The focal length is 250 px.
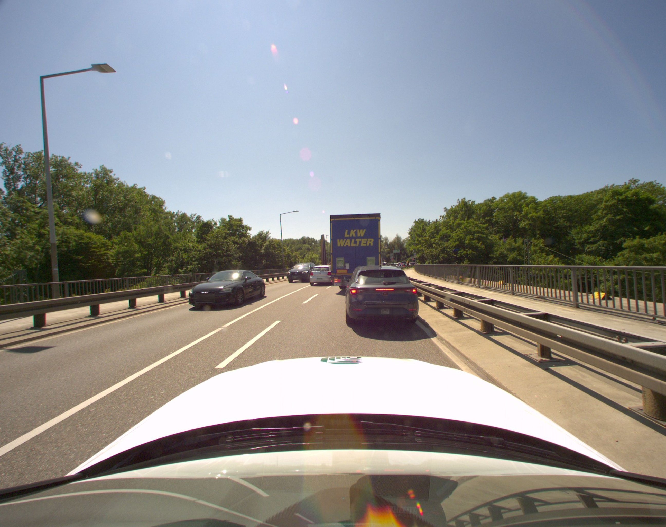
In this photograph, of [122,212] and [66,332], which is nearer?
[66,332]

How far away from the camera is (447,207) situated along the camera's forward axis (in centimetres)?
6817

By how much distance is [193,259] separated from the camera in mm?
32813

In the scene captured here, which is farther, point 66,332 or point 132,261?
point 132,261

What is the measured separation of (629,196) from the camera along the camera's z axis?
151 feet

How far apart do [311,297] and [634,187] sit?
270ft

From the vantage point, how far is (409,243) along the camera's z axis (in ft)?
206

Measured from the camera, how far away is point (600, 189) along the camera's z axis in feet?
195

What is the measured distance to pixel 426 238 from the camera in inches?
1887

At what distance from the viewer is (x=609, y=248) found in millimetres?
49588

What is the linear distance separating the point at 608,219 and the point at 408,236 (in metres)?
36.2

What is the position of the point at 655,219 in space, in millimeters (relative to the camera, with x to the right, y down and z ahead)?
(61074, -8000, 47831)

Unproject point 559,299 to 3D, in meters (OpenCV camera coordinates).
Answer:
(5.61, 0.92, 6.31)

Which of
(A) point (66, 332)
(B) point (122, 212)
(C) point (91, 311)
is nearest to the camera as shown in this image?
(A) point (66, 332)

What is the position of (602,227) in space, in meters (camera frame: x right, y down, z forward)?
(50.92, -6.52, 47.96)

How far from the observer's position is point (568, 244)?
52.8 meters

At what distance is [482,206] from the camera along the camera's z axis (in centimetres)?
6165

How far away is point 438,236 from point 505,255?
11695mm

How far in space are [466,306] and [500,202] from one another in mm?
67547

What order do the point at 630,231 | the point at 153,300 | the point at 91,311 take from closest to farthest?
the point at 91,311, the point at 153,300, the point at 630,231

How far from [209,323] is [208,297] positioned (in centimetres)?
277

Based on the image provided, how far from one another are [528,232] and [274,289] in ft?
211

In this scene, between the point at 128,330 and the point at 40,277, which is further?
the point at 40,277
